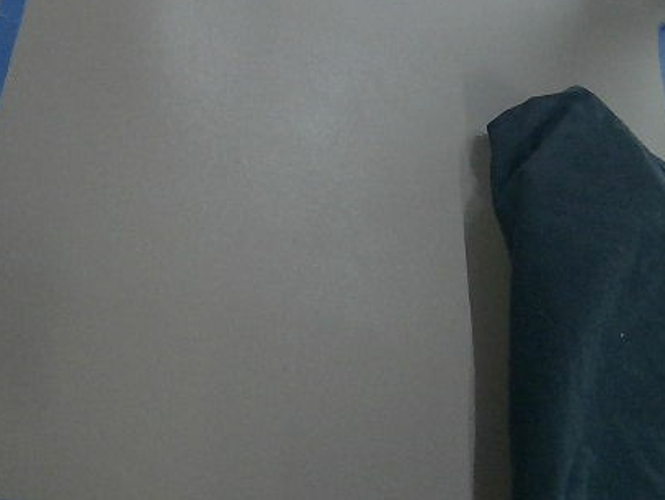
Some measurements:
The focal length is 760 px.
The camera sees pixel column 51, row 146 at a depth of 29 centimetres.
Relative to the camera, pixel column 455, row 285 sits at a depth of 37 centimetres.
The extra depth of pixel column 600, row 67 over pixel column 41, row 35 is 18 centimetres.
Along the camera's viewing axis, pixel column 566, row 389 is 36 centimetres out.
The estimated distance from pixel column 566, row 389 to pixel column 41, row 35 is 28 centimetres.
